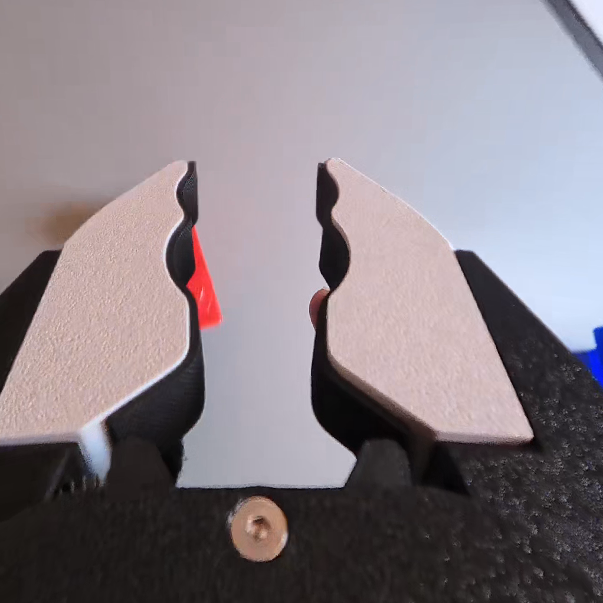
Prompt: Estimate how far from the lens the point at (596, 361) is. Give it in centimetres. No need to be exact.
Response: ~28 centimetres.

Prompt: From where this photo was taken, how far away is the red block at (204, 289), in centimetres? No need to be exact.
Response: ~22 centimetres.

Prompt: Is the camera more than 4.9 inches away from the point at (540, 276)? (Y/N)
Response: Y.

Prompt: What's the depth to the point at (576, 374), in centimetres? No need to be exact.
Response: ~8 centimetres.

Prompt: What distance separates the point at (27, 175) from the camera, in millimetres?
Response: ~216 millimetres.

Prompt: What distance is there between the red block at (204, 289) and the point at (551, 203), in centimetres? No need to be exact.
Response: ~22 centimetres.

